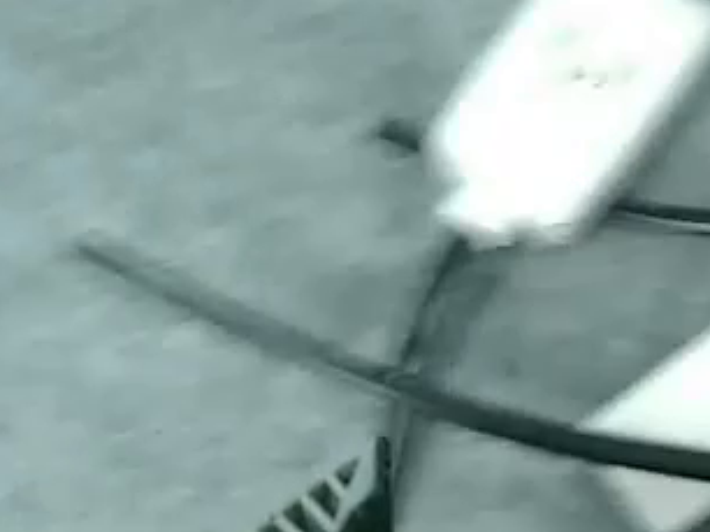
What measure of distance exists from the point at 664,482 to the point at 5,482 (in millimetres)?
115

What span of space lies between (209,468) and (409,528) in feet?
0.120

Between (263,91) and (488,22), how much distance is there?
0.147 ft

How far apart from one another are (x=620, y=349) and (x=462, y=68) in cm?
6.0

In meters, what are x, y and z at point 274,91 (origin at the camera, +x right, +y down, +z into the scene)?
(-0.015, -0.033, 0.203)

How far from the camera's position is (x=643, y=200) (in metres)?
0.182

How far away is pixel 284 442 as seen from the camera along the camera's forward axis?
18.4cm

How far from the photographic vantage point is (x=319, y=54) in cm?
20.3

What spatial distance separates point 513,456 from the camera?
0.570ft

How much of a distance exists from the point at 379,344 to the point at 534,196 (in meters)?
0.038

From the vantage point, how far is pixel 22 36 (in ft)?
0.697

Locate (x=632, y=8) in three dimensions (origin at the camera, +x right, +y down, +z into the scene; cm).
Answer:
(4.7, -4.4, 17.4)

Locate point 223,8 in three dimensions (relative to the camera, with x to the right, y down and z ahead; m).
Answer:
(-0.025, -0.050, 0.207)

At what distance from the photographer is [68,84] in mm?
209

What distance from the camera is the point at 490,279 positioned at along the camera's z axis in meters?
0.183

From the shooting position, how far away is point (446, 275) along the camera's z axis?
184mm

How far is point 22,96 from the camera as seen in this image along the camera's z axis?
210mm

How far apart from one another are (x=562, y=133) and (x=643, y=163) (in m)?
0.021
